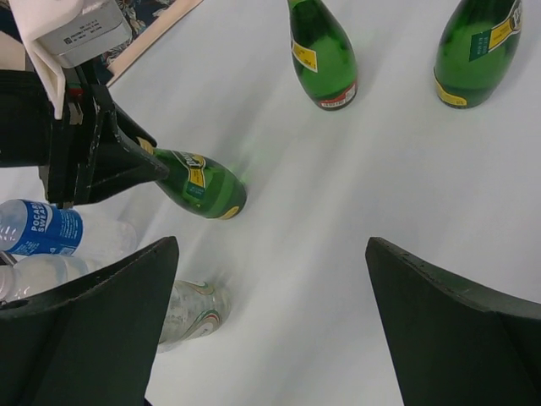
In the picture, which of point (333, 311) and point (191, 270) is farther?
point (191, 270)

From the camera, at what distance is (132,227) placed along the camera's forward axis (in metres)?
0.504

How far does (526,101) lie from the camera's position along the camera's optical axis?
353 mm

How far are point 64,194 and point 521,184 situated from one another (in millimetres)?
419

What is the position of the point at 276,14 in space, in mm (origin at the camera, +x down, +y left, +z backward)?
(-293, -4, -505)

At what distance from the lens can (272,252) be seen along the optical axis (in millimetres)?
414

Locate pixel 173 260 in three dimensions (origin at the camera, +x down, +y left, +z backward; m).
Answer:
(0.024, 0.044, -0.145)

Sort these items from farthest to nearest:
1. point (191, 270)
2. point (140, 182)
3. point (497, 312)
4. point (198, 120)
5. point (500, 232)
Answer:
point (198, 120), point (191, 270), point (500, 232), point (140, 182), point (497, 312)

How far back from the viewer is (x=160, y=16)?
0.581 m

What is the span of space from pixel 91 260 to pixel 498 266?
44.1 cm

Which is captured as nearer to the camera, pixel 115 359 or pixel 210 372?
pixel 115 359

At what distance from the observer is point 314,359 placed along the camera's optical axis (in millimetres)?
366

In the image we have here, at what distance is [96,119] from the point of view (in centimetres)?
21.2

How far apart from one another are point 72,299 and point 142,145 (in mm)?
232

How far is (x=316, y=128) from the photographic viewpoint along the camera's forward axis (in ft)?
1.424

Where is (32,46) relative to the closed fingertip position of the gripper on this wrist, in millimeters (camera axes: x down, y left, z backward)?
(-96, 119, -14)

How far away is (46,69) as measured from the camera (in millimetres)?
174

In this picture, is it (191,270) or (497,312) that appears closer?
(497,312)

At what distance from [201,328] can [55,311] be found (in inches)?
12.25

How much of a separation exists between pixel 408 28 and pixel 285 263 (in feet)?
1.114

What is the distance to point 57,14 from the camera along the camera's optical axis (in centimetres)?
15.7

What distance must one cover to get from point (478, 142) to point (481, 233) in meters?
0.101

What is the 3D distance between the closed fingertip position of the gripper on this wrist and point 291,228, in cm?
26.4

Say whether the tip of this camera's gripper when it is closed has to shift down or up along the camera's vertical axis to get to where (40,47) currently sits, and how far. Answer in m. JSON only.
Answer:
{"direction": "up", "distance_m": 0.096}

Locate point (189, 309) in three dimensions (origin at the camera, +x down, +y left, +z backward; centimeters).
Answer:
(10.6, 8.5, -33.3)

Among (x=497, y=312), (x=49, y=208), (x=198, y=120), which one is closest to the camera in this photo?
(x=497, y=312)

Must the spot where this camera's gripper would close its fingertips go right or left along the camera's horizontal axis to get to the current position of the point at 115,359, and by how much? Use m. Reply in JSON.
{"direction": "left", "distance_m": 0.043}
